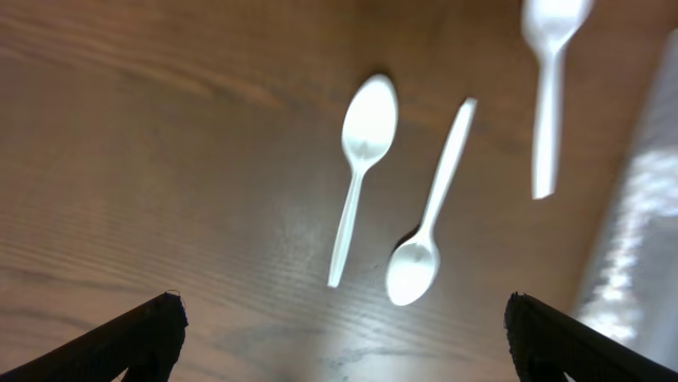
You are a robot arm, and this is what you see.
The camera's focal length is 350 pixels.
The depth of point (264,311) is 12 in.
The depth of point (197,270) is 12 in.
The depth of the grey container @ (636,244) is 10 in.
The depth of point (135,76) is 11 in.
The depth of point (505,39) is 9 in.
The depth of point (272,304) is 12 in.
